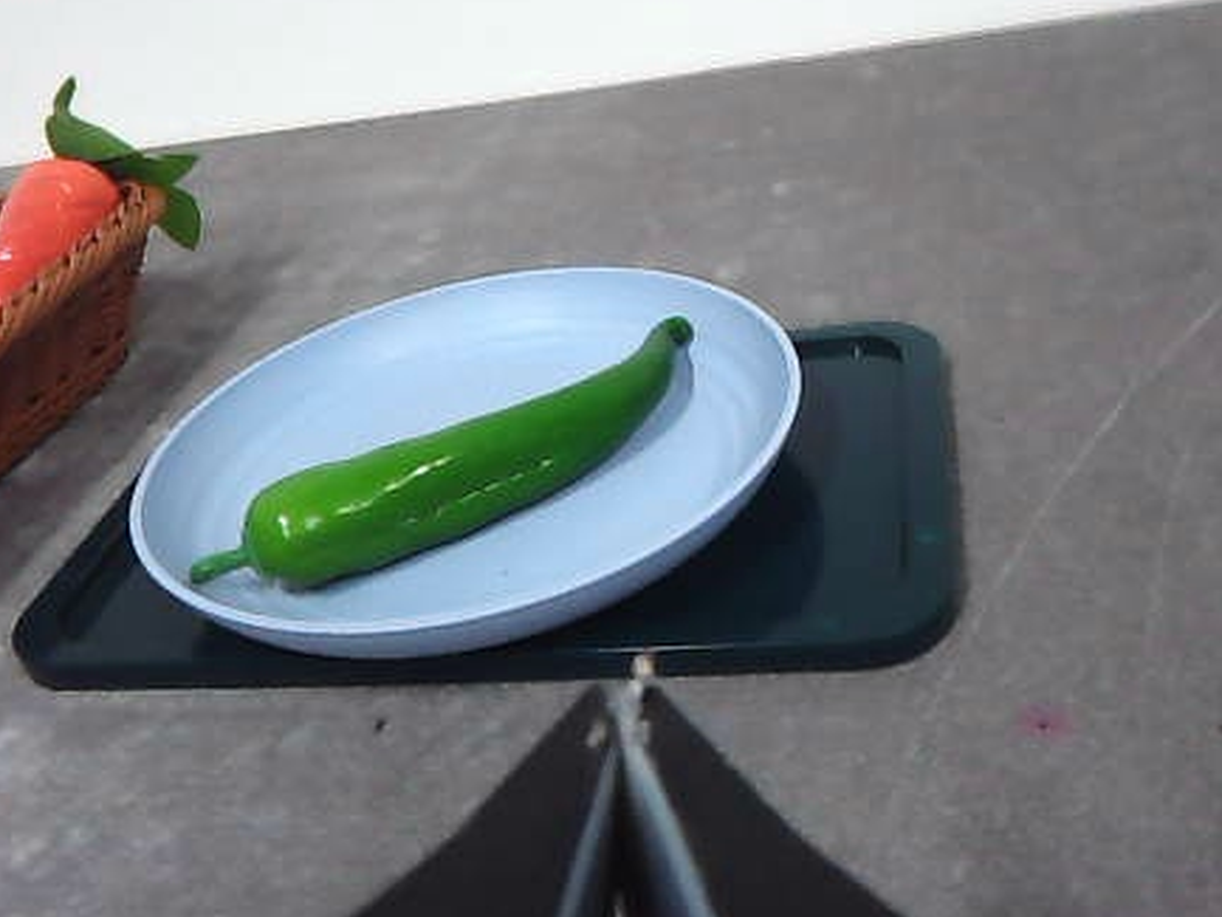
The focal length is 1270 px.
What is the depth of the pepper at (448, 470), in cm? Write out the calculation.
Real size ≈ 3.1 cm
Opposite edges: (433, 433), (474, 532)
Size in the image = √((474 - 433)² + (532 - 433)²) = 107 px
Depth = focal length · real size / size in the image = 1270 · 3.1 / 107 = 36.8 cm
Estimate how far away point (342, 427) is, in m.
0.429
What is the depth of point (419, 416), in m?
0.431
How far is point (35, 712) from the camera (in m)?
0.350
